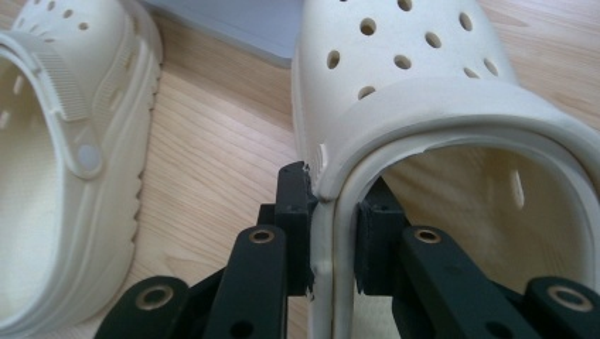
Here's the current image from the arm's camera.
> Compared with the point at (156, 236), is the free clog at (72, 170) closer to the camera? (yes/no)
yes
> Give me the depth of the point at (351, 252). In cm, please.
8.6 cm, roughly.
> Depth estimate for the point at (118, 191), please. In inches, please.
Roughly 8.0 in.
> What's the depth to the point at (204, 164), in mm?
About 229 mm.
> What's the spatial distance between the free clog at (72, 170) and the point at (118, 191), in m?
About 0.034 m, straight-line.
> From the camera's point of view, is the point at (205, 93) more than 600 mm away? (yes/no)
no
